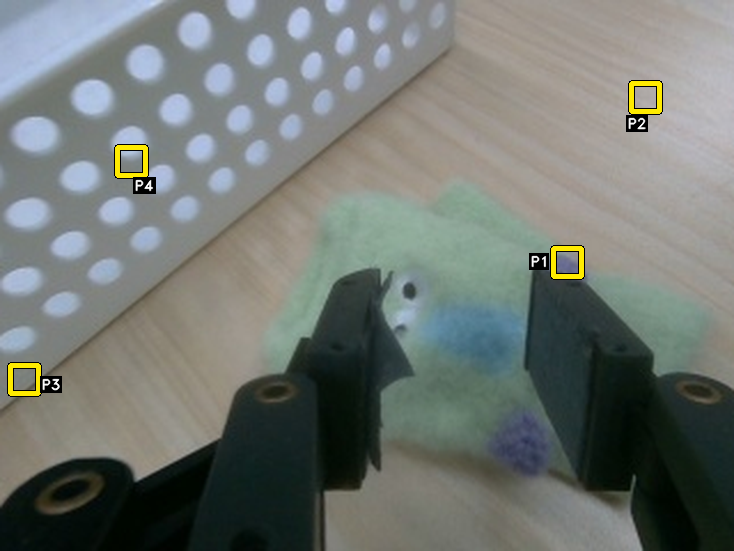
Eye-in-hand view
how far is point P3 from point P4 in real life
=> The estimated distance from point P3 to point P4 is 0.080 m.
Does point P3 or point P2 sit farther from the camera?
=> Checking point P3 against point P2, the farther from the camera turns out to be point P2.
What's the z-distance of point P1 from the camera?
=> Looking through the camera, point P1 is about 0.159 m away.
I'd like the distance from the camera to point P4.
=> Relative to the camera, point P4 sits at a depth of 0.143 m.
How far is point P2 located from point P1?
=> Between point P2 and point P1, the distance is 0.087 m.
